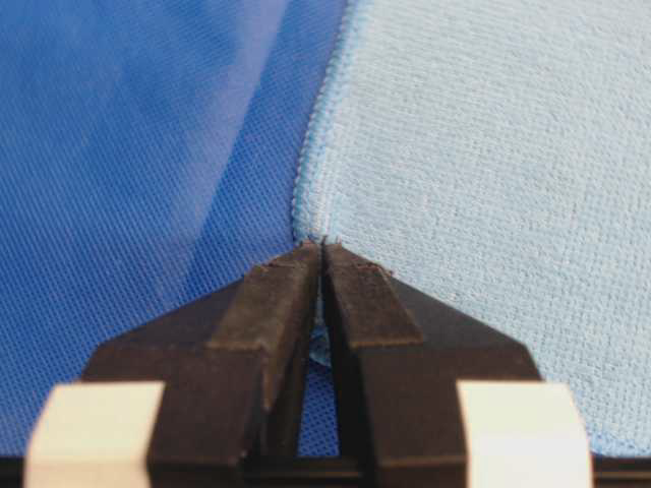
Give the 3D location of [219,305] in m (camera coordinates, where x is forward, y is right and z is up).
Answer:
(0.100, -0.015, -0.010)

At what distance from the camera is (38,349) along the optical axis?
0.150 metres

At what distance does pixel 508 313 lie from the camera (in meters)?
0.157

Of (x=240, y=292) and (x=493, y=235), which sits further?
(x=493, y=235)

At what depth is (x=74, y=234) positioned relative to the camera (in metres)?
0.155

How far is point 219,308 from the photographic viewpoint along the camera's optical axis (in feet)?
0.323

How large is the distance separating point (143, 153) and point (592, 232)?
4.37 inches

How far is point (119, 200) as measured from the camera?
0.155 metres

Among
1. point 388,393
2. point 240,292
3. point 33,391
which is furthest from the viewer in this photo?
point 33,391

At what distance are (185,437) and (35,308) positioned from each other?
10.2 cm

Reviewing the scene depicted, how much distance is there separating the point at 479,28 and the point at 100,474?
0.485 ft

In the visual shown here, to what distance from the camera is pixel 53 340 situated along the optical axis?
150mm

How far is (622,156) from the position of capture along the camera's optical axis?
0.529 ft

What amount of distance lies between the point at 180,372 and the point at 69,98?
10.9 centimetres

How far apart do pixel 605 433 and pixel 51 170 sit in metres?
0.145

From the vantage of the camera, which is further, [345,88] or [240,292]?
[345,88]

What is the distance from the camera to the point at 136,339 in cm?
8.2

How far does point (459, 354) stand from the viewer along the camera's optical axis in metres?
0.077

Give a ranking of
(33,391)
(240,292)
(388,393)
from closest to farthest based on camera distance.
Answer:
(388,393) → (240,292) → (33,391)

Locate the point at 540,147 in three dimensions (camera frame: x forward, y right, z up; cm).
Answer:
(16.4, 5.7, 2.3)

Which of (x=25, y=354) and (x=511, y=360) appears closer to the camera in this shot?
(x=511, y=360)

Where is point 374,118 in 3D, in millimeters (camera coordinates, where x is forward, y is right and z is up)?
(169, 16, 32)
